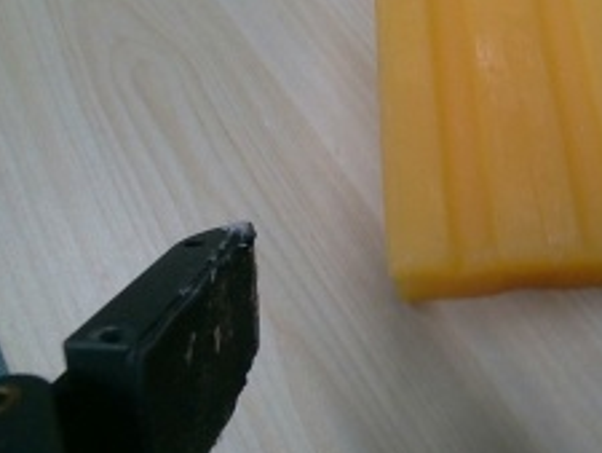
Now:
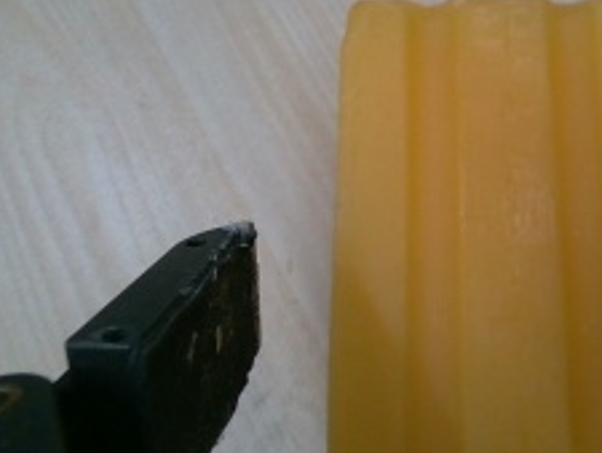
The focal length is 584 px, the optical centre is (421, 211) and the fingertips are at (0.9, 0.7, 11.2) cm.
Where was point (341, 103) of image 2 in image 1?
[376, 28]
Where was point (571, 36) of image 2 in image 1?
out of view
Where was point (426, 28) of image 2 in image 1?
out of view
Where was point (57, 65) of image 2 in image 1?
[144, 29]
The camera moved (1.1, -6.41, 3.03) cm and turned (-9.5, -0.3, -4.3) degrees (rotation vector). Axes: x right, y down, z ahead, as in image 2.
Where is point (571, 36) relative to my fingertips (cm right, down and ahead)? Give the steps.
Same point in image 1: out of view, so can't triangulate
Estimated depth: about 13.0 cm
Right of the camera = (x - centre x) * depth / focal length = (571 - 421) * 13.0 / 584 = 3.3 cm
Down from the camera = (y - centre y) * depth / focal length = (36 - 211) * 13.0 / 584 = -3.9 cm
From the fingertips = (right, down, depth) - fingertips = (3.3, -3.9, 13.0) - (0.9, 0.7, 11.2) = (2.4, -4.6, 1.8) cm
Is that point where the fingertips would close? no
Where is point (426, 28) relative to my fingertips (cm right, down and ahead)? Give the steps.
Same point in image 1: out of view, so can't triangulate
Estimated depth: about 13.1 cm
Right of the camera = (x - centre x) * depth / focal length = (426 - 421) * 13.1 / 584 = 0.1 cm
Down from the camera = (y - centre y) * depth / focal length = (28 - 211) * 13.1 / 584 = -4.1 cm
From the fingertips = (right, down, depth) - fingertips = (0.1, -4.1, 13.1) - (0.9, 0.7, 11.2) = (-0.8, -4.8, 1.9) cm
Is that point where the fingertips would close? no
